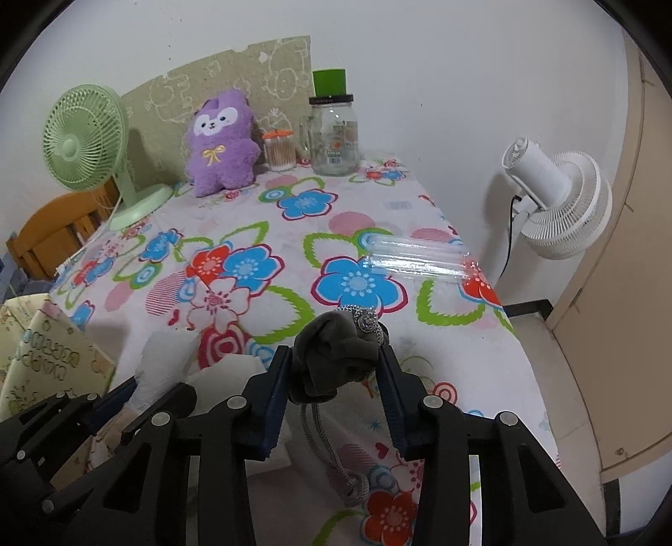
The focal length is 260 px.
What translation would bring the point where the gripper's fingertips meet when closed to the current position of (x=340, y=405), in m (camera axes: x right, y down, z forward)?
(0.003, 0.036, 0.019)

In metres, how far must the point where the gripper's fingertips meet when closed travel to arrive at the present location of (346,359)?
0.029

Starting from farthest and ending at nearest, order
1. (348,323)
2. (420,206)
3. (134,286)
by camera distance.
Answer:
(420,206)
(134,286)
(348,323)

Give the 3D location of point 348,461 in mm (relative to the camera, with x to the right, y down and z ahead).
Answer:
(8, 98, 123)

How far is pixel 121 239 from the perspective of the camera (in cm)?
34.8

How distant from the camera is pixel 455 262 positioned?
23.4cm

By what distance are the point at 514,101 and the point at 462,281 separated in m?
0.574

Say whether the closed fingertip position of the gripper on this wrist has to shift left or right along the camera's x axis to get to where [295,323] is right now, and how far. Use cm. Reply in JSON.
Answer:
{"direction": "left", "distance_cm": 3.0}

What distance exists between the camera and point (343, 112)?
336 mm

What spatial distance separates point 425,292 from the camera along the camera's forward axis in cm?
21.1

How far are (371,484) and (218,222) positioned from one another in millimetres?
347

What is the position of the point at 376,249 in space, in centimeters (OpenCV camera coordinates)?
(4.3, -3.8, 25.6)

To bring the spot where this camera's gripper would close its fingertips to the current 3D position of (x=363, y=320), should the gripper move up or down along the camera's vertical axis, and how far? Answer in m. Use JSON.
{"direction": "up", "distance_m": 0.023}

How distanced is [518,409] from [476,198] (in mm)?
618

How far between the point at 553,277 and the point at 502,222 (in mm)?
525

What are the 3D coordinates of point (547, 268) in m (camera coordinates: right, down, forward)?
(0.882, -0.079, 0.800)

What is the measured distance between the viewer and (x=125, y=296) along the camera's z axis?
235 millimetres

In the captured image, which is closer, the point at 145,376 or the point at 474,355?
the point at 145,376

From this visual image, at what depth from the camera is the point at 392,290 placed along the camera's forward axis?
21.5 centimetres

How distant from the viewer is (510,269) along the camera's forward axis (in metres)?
0.805

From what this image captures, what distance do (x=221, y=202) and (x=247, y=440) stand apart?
39.6 cm

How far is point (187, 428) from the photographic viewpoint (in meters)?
0.065

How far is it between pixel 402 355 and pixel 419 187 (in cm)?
29.0

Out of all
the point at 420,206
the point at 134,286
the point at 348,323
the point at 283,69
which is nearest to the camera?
the point at 348,323

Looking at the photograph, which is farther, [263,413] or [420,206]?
[420,206]

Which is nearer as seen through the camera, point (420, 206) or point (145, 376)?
point (145, 376)

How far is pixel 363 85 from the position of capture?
0.404 metres
